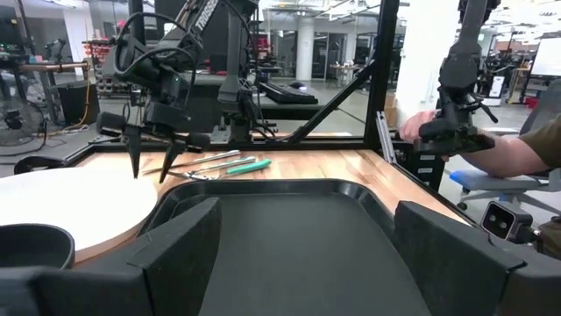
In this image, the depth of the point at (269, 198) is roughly 0.519 m.
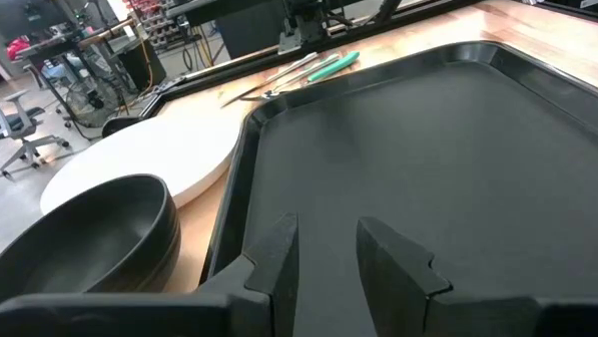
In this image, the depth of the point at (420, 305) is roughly 0.061 m.
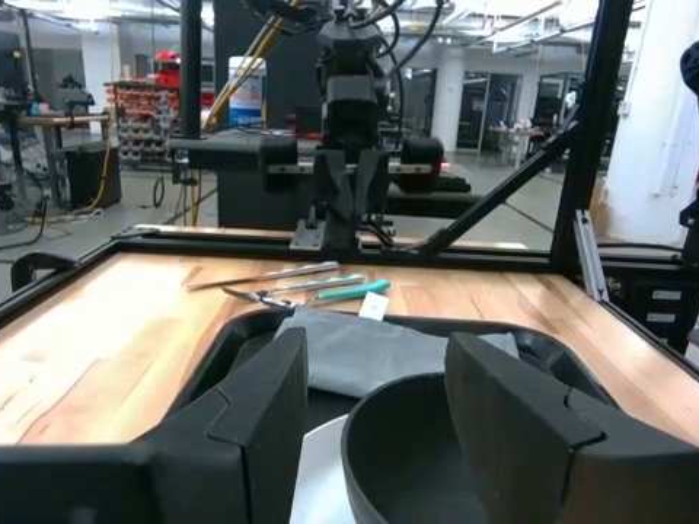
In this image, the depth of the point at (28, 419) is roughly 0.368 m.
